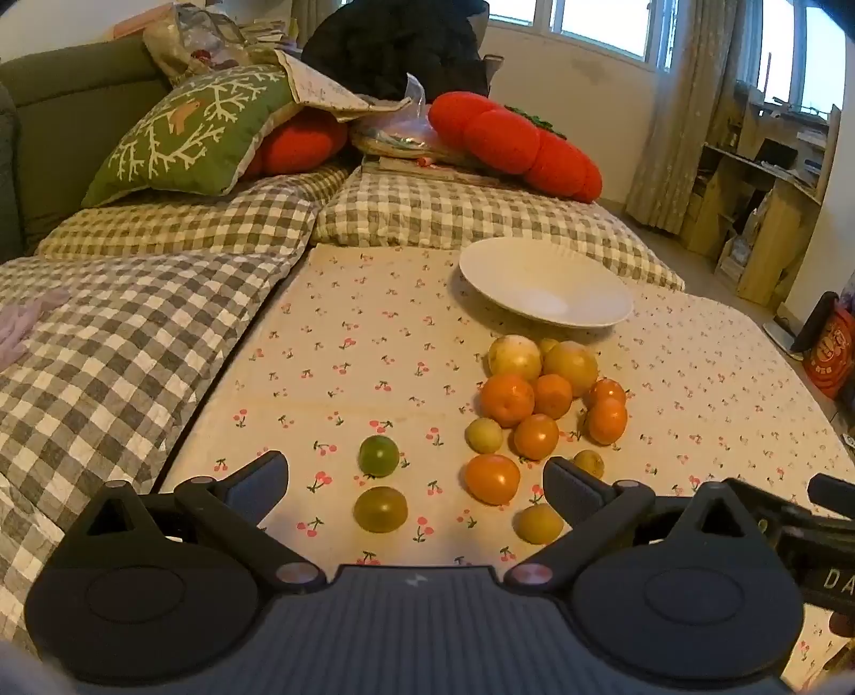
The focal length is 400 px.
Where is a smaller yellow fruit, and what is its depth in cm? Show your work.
Pixel: (485, 438)
Edges: (471, 422), (497, 448)
Apparent size = sqrt((497 - 471)**2 + (448 - 422)**2) = 37 px
True size ~ 2.8 cm
Depth = focal length * true size / apparent size = 400 * 2.8 / 37 = 30.3 cm
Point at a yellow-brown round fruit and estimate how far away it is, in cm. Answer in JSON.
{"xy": [571, 360], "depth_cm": 32.2}
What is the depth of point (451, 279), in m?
0.490
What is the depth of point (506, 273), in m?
0.483
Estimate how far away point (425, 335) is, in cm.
39.9
